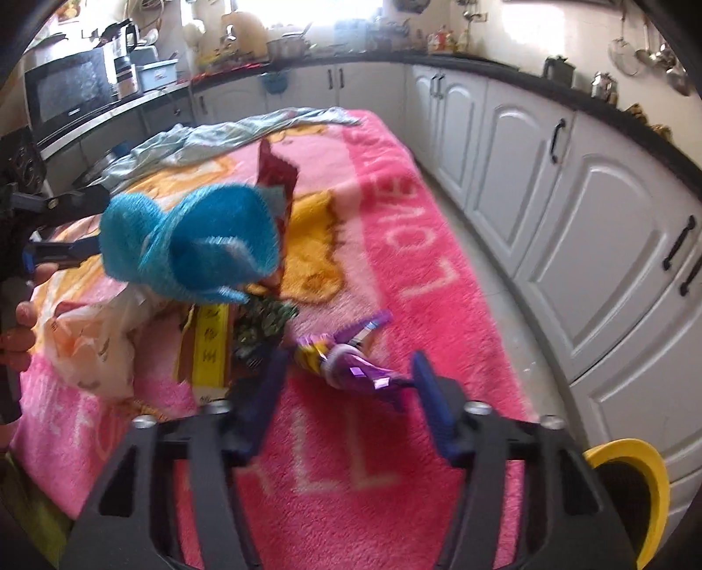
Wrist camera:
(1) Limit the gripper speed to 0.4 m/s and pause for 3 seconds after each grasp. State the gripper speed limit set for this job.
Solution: The gripper speed limit is 0.4 m/s.
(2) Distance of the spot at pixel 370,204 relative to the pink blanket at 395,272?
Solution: 0.092 m
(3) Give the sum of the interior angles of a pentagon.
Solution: 540 degrees
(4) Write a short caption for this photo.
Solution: Gripper tidying up assorted items
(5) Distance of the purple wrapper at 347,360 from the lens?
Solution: 0.113 m
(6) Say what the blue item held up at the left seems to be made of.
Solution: It seems to be made of soft, fuzzy towel-like fabric.
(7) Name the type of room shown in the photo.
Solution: A kitchen
